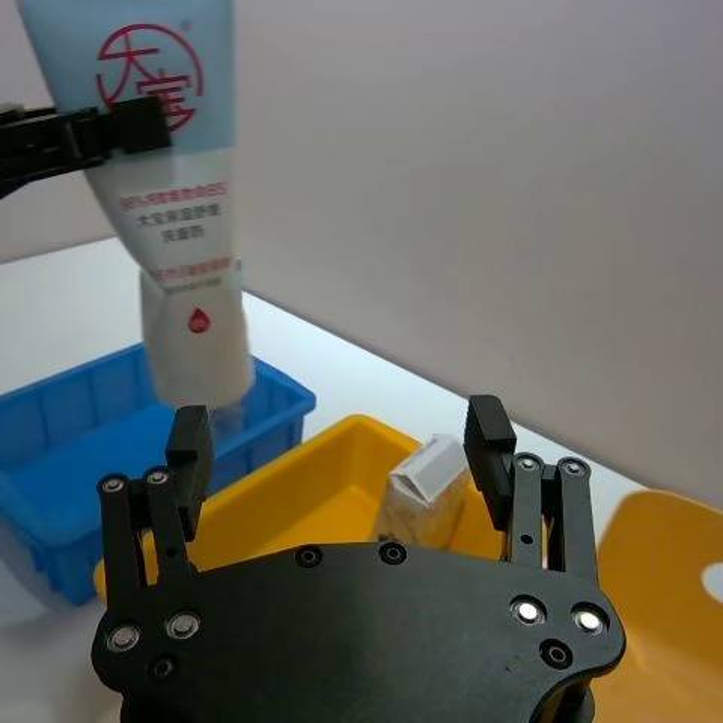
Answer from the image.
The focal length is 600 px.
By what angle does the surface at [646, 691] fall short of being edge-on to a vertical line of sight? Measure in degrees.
around 89 degrees
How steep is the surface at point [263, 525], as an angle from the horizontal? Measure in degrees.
around 84 degrees
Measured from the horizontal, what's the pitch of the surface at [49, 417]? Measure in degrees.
around 84 degrees
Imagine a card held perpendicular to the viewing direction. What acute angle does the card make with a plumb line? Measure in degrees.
around 31 degrees
